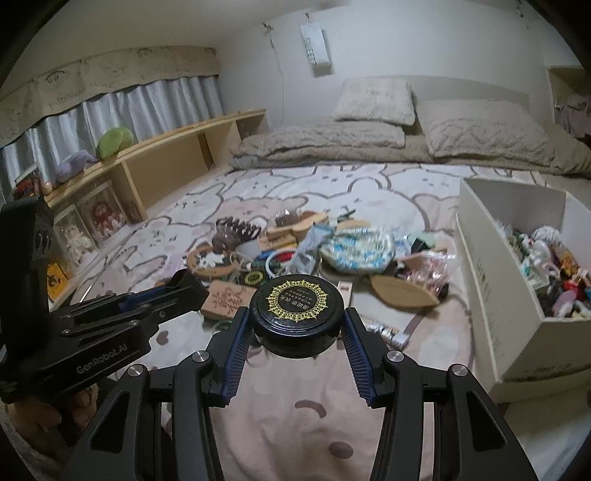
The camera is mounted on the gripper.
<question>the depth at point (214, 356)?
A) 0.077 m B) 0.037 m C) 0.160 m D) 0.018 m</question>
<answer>A</answer>
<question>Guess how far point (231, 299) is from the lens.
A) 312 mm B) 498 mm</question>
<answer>A</answer>
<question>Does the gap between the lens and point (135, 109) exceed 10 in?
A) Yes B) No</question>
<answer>A</answer>
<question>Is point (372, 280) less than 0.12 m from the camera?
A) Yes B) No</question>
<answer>B</answer>
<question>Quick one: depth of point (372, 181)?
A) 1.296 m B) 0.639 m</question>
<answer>B</answer>
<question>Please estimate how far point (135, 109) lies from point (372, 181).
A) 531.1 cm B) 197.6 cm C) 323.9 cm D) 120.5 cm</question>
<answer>D</answer>
